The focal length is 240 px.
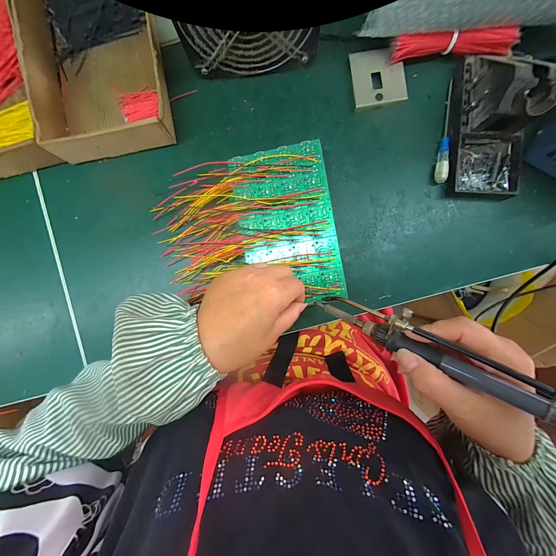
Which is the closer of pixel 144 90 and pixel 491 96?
pixel 491 96

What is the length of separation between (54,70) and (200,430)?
0.461 meters

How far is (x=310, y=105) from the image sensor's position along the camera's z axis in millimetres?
307

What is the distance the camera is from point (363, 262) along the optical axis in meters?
0.307

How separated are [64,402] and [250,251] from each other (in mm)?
210

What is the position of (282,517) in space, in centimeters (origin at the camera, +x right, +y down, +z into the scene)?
(0.3, 14.6, 14.8)

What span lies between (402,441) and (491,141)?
1.136 ft

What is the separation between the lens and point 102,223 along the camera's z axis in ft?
1.052

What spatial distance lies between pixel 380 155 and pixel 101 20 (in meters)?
0.390

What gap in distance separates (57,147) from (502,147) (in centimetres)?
52.3

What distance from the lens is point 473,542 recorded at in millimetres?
150

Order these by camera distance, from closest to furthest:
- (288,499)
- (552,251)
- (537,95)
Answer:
(288,499) < (537,95) < (552,251)

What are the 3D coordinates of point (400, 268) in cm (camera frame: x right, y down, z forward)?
(15.5, -1.2, 30.6)

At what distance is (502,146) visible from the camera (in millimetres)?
294

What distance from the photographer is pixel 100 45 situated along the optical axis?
1.027ft

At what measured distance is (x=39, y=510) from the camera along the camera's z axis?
0.167 metres

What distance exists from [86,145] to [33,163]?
10.0cm

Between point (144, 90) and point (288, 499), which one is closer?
point (288, 499)

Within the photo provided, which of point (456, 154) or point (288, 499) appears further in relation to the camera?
point (456, 154)

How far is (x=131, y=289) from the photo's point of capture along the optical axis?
12.51 inches

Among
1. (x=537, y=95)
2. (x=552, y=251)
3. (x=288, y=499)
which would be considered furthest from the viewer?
(x=552, y=251)

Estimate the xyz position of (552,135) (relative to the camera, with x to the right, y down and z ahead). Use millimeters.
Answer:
(295, -153, 261)

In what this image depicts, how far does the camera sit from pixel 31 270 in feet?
1.048
